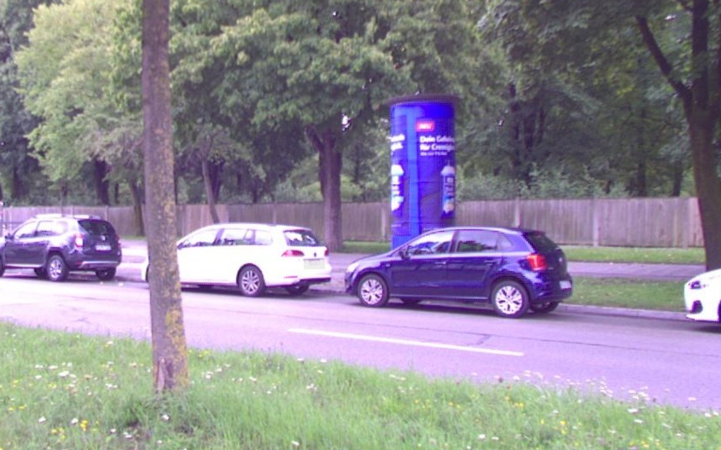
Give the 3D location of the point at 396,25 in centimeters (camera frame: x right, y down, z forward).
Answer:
(90, -509, 2261)

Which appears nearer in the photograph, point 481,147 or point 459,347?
point 459,347

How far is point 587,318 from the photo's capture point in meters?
14.6

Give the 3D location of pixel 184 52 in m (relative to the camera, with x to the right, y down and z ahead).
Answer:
(-4.96, -4.76, 23.51)

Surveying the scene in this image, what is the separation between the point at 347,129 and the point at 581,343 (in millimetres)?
16672

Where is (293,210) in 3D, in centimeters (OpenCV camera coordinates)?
(-332, -67, 4191)

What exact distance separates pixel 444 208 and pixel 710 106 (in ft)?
17.3

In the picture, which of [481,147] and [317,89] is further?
[481,147]

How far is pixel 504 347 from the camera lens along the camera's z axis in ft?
33.6

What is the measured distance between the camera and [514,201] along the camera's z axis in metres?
36.4

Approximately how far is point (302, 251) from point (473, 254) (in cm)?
391

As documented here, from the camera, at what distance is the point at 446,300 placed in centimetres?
1451

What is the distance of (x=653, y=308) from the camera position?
1517cm

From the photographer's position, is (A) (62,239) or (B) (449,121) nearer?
(B) (449,121)

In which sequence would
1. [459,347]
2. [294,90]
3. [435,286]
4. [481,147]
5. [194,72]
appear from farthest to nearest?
[481,147], [294,90], [194,72], [435,286], [459,347]

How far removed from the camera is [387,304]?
15.2 meters

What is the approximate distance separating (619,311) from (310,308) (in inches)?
204

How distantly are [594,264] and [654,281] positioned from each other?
5059 mm

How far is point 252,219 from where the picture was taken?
43.3m

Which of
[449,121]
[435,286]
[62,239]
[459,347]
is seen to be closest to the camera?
[459,347]

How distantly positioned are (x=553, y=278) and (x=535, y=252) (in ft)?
1.54

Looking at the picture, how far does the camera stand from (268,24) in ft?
70.5

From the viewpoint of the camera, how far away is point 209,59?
22.7 metres
